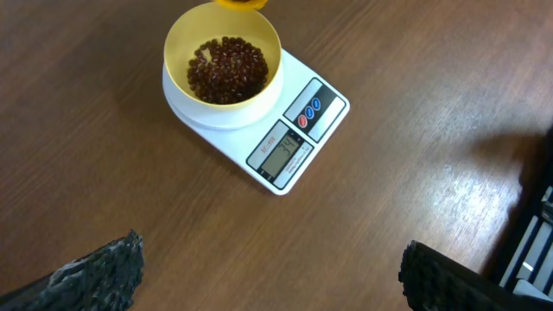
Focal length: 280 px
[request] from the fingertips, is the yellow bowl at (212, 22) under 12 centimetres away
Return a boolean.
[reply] False
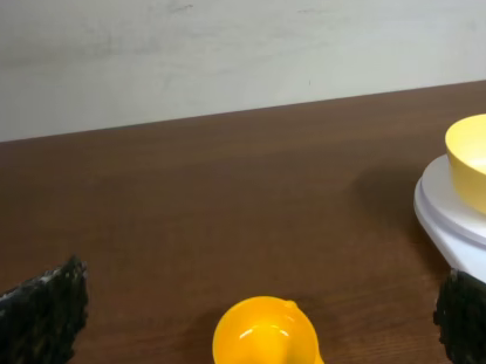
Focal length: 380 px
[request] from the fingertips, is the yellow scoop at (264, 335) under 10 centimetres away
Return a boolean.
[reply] False
